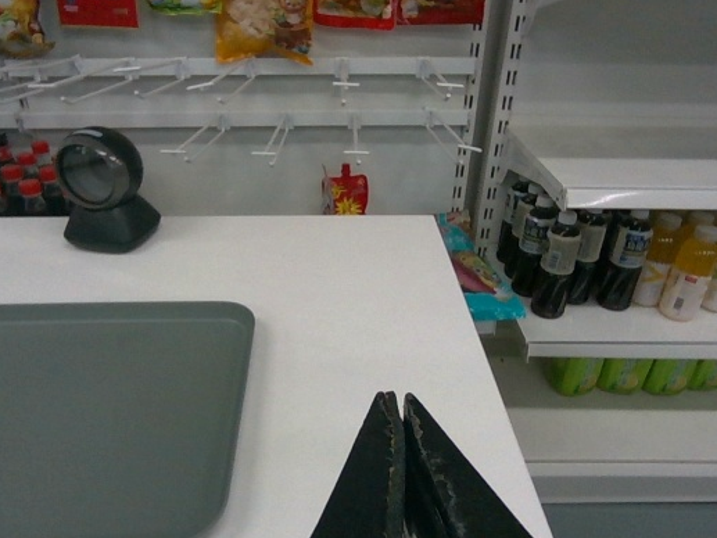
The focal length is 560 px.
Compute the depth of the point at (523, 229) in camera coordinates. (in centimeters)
107.1
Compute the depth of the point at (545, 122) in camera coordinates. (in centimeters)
113.3
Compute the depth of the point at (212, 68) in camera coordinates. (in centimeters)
102.8
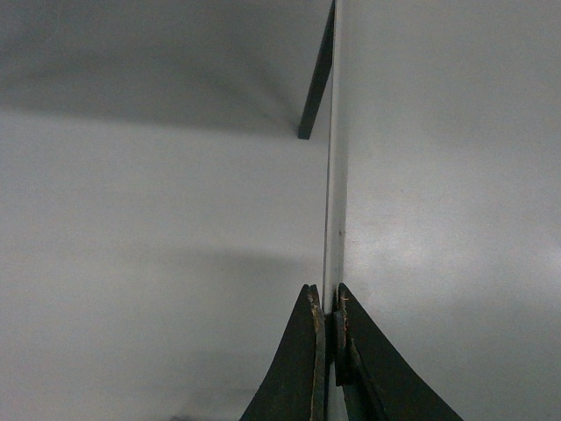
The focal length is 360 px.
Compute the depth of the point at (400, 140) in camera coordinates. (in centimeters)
12.2
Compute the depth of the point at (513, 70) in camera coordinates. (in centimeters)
14.9
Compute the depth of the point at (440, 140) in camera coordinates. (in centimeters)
12.4
